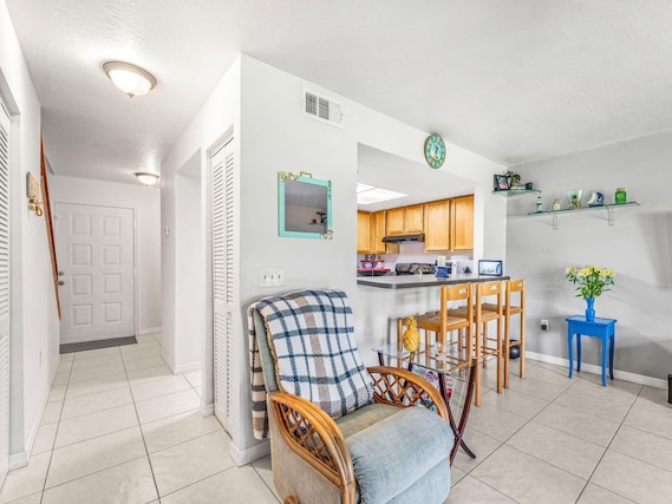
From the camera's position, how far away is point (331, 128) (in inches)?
92.0

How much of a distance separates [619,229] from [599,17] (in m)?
2.48

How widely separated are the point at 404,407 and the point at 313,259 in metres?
1.08

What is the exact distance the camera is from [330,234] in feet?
7.54

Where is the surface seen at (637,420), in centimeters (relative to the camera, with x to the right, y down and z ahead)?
(233, 130, 239)

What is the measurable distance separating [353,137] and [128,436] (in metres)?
2.71

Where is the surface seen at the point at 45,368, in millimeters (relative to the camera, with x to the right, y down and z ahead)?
(-2457, 991, 2861)

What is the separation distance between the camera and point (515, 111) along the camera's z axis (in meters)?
2.60

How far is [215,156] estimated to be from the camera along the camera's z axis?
253cm

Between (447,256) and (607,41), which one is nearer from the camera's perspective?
(607,41)

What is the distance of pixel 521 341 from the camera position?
3261 mm

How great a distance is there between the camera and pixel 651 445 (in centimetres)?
207

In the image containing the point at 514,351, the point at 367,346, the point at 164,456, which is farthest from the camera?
the point at 514,351

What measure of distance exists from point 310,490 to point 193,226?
287cm

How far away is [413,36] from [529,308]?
3450 millimetres

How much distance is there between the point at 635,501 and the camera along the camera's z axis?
160cm

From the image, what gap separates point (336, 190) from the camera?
7.68ft

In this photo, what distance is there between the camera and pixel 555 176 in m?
3.65

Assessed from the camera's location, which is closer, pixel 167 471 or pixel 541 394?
pixel 167 471

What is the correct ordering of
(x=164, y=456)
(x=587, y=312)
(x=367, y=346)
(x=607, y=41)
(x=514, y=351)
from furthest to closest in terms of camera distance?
1. (x=514, y=351)
2. (x=587, y=312)
3. (x=367, y=346)
4. (x=164, y=456)
5. (x=607, y=41)

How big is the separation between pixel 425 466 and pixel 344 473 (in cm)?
41

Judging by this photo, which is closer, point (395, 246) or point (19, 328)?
point (19, 328)

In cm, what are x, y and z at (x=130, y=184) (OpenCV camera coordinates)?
(-325, -107, 530)
